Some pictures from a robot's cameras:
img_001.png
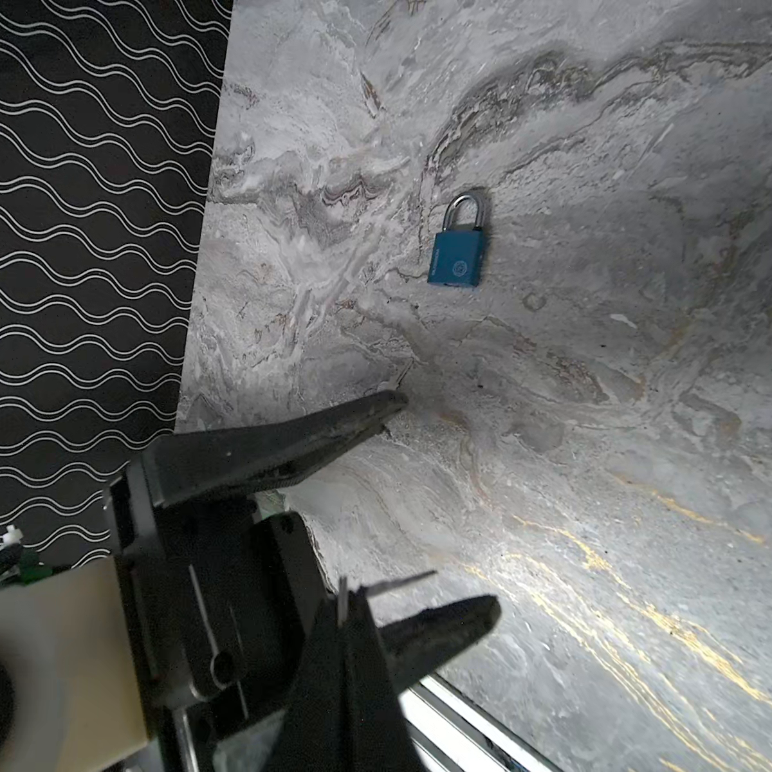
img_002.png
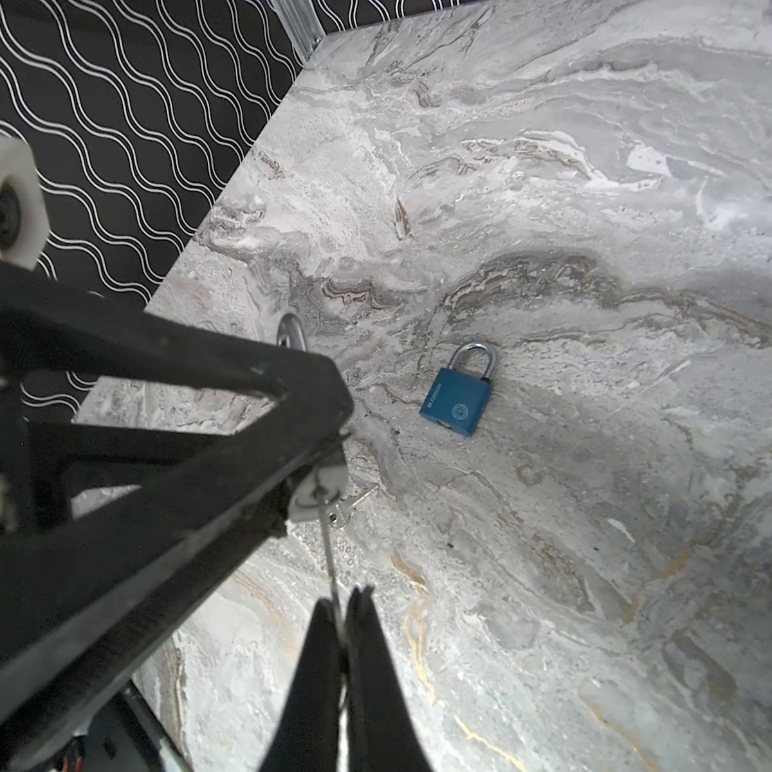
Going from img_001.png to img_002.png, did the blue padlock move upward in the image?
no
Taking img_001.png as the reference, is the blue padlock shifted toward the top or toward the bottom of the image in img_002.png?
toward the bottom
